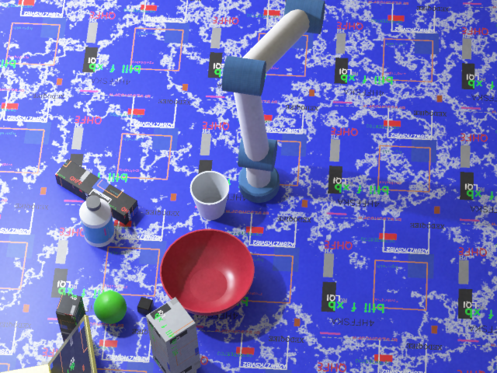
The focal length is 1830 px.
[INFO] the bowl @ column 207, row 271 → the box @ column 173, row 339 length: 0.31 meters.
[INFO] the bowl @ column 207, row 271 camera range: 3.76 meters.
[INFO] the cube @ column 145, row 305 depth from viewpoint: 3.70 meters.
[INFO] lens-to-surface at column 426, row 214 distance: 3.81 meters.
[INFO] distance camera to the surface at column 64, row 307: 3.52 meters.
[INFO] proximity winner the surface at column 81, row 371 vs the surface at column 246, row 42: The surface at column 81, row 371.
